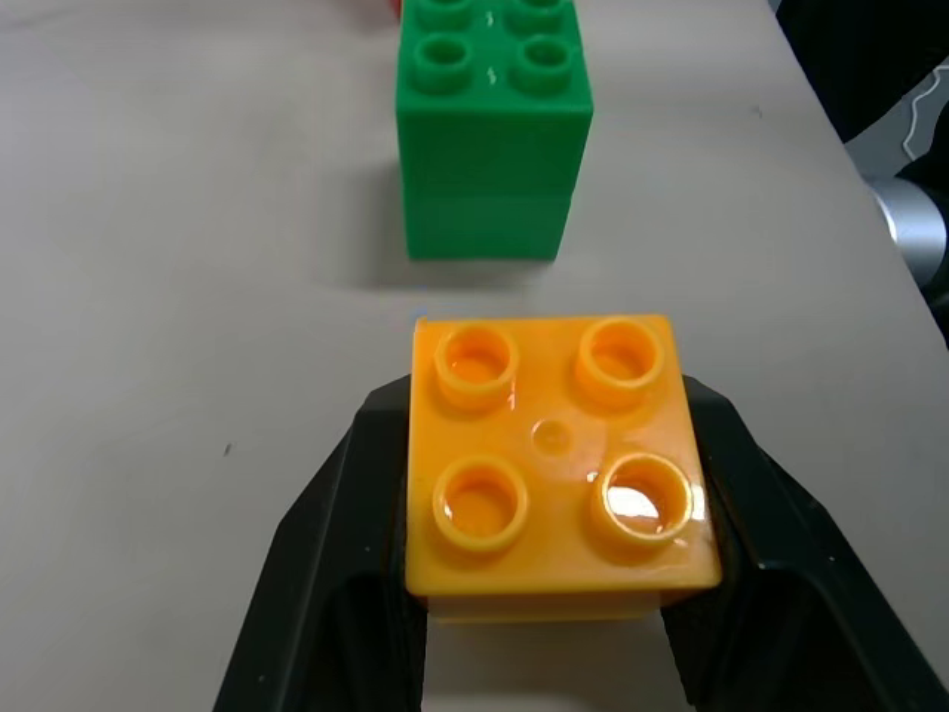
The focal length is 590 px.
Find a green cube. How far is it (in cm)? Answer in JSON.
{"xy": [490, 129], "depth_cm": 9.3}
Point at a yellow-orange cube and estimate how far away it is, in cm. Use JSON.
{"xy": [552, 459], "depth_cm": 6.8}
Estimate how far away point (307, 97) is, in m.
0.141
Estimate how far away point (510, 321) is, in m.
0.076
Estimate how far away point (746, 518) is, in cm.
6.3
